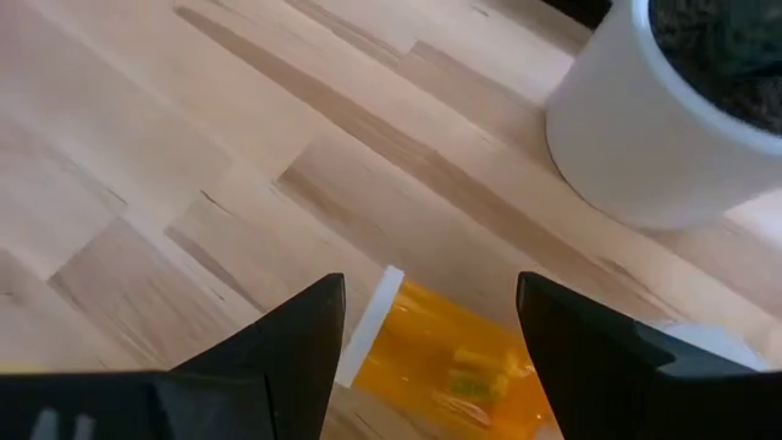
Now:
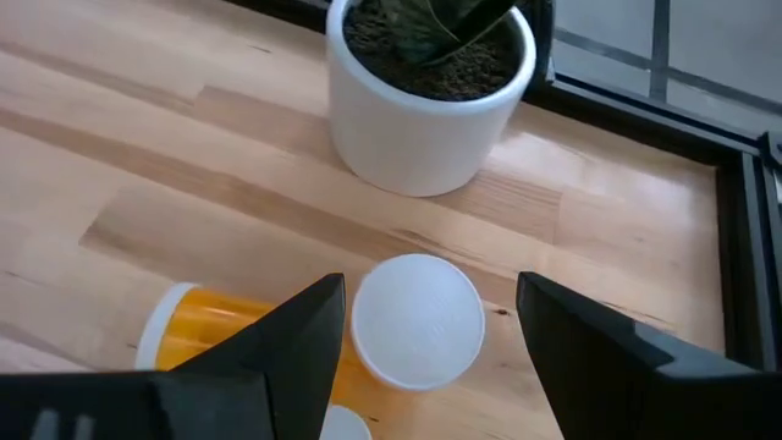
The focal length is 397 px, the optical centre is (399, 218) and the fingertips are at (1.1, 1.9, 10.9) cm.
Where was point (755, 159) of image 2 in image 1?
out of view
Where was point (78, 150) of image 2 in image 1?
[283, 83]
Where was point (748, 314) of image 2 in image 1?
out of view
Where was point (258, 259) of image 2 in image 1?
[448, 252]
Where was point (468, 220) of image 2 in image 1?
[686, 269]
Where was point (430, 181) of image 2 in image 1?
[658, 212]
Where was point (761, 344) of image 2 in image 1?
out of view
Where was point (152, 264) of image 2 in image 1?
[339, 226]
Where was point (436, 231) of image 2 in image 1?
[646, 272]
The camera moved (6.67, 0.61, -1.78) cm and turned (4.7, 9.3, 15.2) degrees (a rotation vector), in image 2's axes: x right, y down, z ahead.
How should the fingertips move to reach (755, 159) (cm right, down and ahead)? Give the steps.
Same point in image 1: out of view, so can't triangulate
Depth ~ 23.5 cm
Right of the camera ~ 21.4 cm
Down from the camera ~ -3.6 cm
From the fingertips = (right, down, depth) - fingertips = (21.4, -3.6, 23.5) - (1.1, 1.9, 10.9) = (20.3, -5.5, 12.6) cm
If I closed now, would that point be between the fingertips? no
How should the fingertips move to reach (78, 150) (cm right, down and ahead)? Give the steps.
Same point in image 1: (283, 83)
Lens distortion: small
Without the rotation = (283, 83) rotated by (-4.7, -9.3, -15.2) degrees = (184, 155)
Shift in x = 184 - 78 = 106 px
Pixels from centre = 184 - 399 = -215 px
Depth = (focal length * move right - pixels from centre * move ahead) / shift = (397 * 6.67 - (-215) * (-1.78)) / 106 = (2647.99 - 382.7) / 106 = 2265.29 / 106 = 21.4 cm
Right of the camera ~ -17.6 cm
Down from the camera ~ -3.7 cm
From the fingertips = (right, down, depth) - fingertips = (-17.6, -3.7, 21.4) - (1.1, 1.9, 10.9) = (-18.7, -5.6, 10.5) cm
If I closed now, would that point be between the fingertips? no
